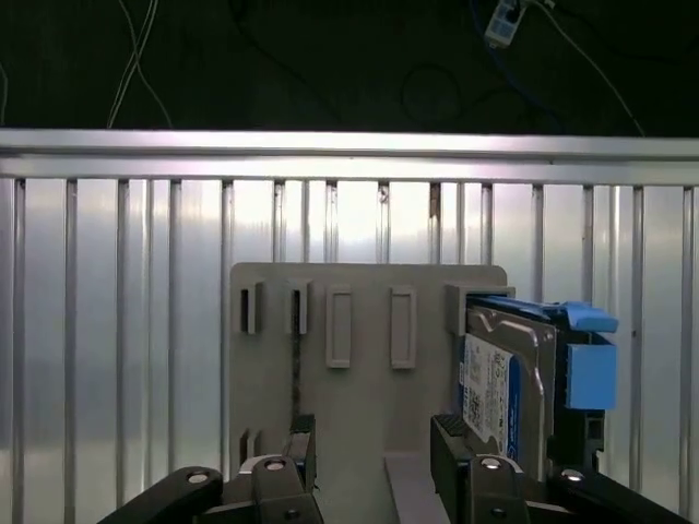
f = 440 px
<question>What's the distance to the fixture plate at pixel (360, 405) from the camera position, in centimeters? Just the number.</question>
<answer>32.3</answer>
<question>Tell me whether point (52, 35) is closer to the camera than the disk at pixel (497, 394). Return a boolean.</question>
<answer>False</answer>
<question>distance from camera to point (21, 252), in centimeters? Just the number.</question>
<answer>32.9</answer>
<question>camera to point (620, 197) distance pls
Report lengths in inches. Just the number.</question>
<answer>13.2</answer>
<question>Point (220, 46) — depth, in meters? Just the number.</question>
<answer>1.162</answer>
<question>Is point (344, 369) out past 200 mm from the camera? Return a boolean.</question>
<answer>True</answer>
